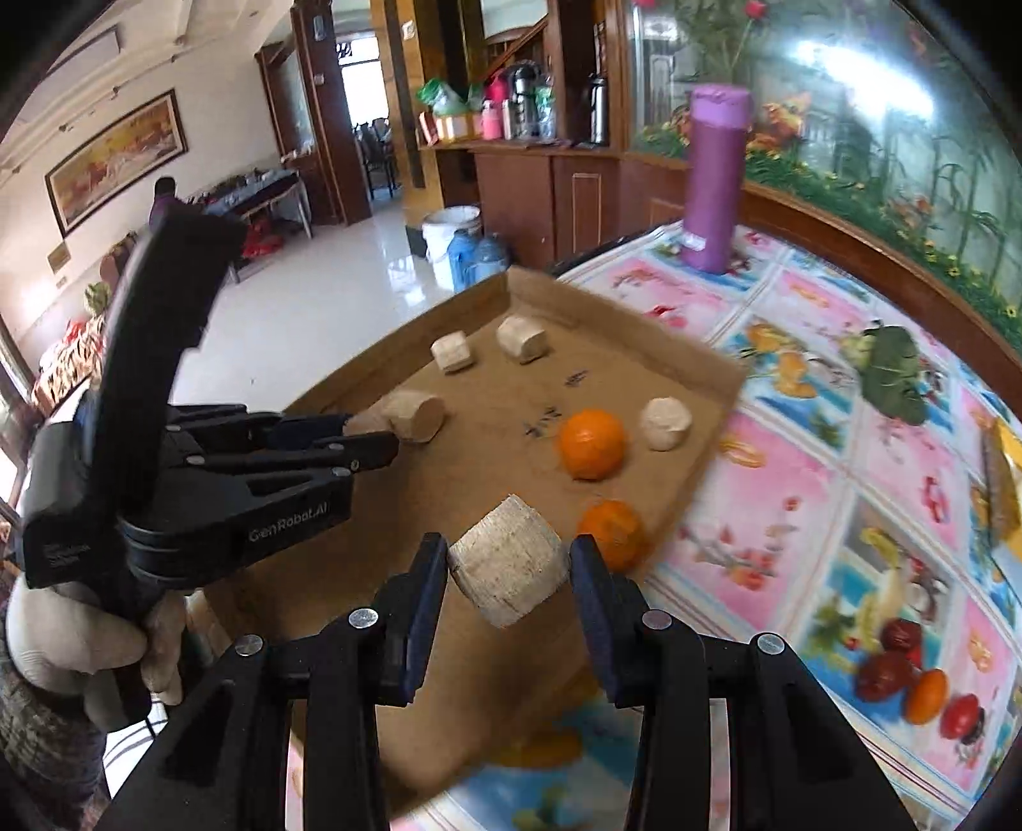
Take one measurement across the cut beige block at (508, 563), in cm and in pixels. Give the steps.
Actual size ~ 3.5 cm
Endpoints: (467, 597), (552, 528)
Size in the image = sqrt((552 - 467)**2 + (597 - 528)**2) = 109 px
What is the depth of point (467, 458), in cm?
22.1
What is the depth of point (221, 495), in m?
0.090
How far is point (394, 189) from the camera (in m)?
3.641
